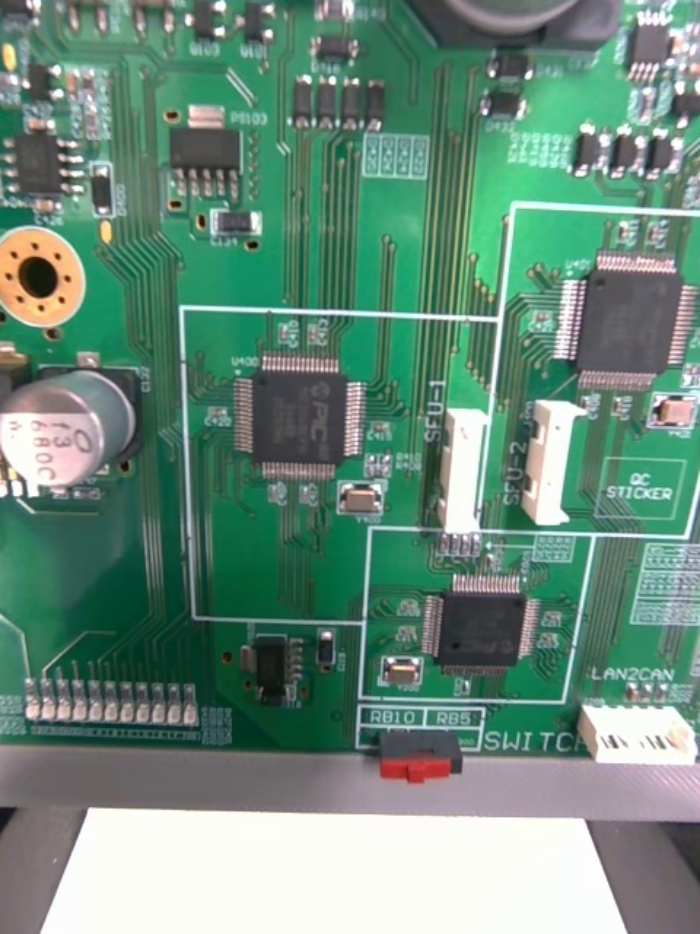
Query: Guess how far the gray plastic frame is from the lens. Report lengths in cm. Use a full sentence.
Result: Seen from the camera, the gray plastic frame lies at a depth of 7.5 cm.
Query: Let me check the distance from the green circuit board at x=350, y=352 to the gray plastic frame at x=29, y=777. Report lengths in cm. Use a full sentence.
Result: The real-world distance between the green circuit board at x=350, y=352 and the gray plastic frame at x=29, y=777 is approximately 6.9 cm.
